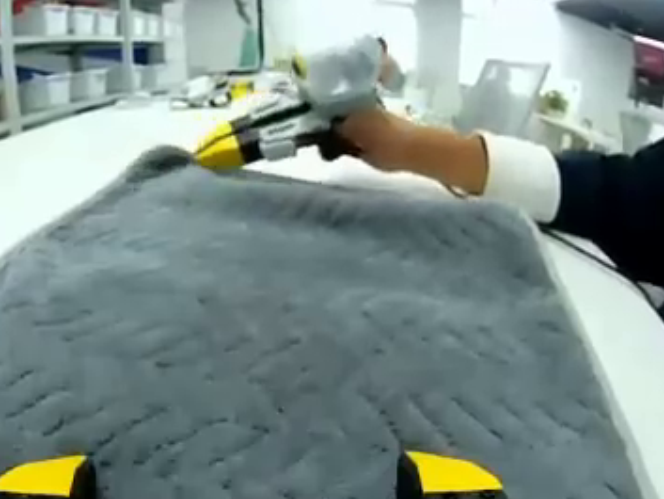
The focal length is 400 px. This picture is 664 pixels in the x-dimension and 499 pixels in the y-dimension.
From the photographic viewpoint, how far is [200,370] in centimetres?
15.5

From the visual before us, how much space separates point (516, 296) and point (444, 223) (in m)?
0.076

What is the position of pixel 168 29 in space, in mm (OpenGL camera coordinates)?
(-1699, 2576, -3798)

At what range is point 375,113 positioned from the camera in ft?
1.171

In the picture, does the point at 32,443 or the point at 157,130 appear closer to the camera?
the point at 32,443

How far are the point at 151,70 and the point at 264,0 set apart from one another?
2547mm

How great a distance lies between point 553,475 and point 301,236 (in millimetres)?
206

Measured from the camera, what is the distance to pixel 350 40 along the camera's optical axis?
11.97 inches

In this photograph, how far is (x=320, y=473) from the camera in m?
0.119

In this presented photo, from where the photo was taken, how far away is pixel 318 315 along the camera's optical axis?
0.649 feet

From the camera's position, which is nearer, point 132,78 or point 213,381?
point 213,381

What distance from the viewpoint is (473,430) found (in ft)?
0.465

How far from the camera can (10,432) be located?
0.102m

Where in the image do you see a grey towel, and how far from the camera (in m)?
[251, 343], 0.174 m

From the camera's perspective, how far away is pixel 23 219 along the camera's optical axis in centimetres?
28.4

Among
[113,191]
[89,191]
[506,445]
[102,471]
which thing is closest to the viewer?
[102,471]

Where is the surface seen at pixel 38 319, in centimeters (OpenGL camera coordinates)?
(-14.6, -3.3, -15.9)

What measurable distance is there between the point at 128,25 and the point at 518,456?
3.791 meters
